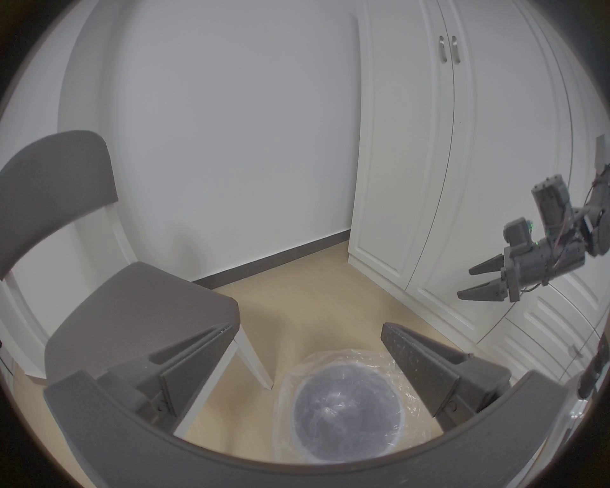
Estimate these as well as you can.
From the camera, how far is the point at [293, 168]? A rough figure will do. 77 cm.
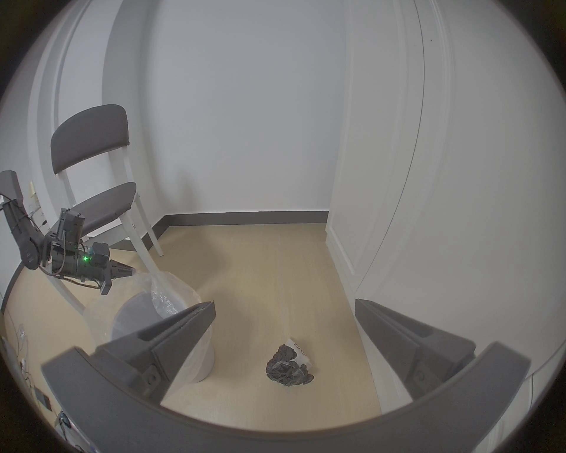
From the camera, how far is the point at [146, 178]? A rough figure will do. 71 cm.
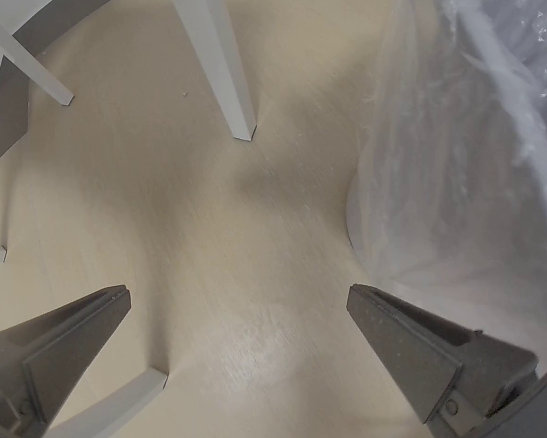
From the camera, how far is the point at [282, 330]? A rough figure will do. 27 cm.
